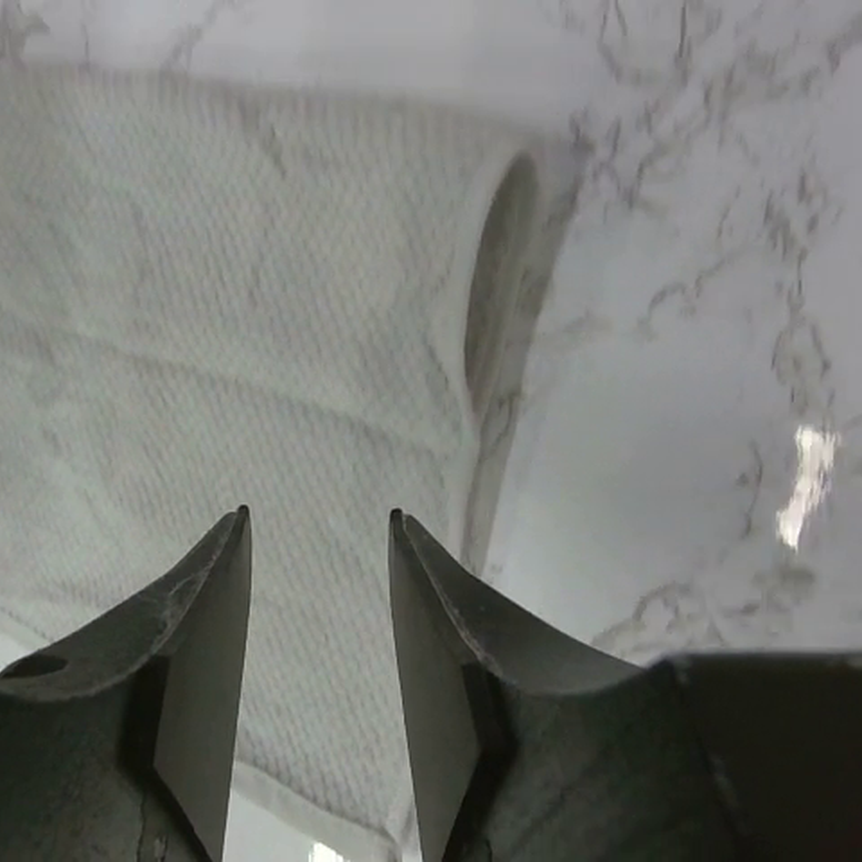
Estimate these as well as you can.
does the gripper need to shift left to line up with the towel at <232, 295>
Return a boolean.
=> True
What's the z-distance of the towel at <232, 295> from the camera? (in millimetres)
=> Roughly 241 mm.
